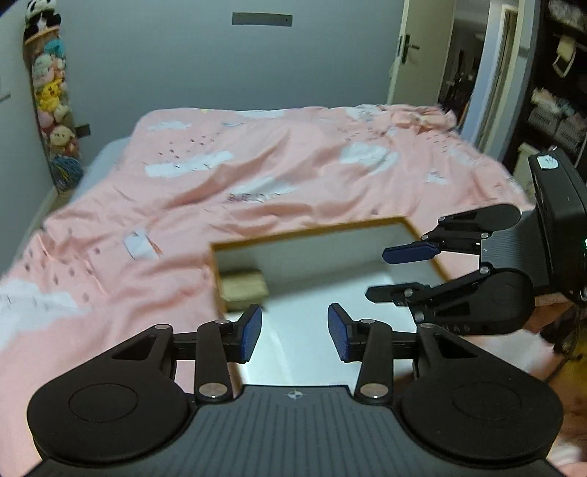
1. Estimate the distance that separates the door @ (414, 51) and the small tan cardboard box @ (243, 290). Use cm.
224.0
2. Estimate the distance that separates pixel (446, 141) and pixel (219, 68). Use cm.
148.3
3. Estimate the distance that separates pixel (427, 435) and pixel (322, 11). Use cm.
220.1
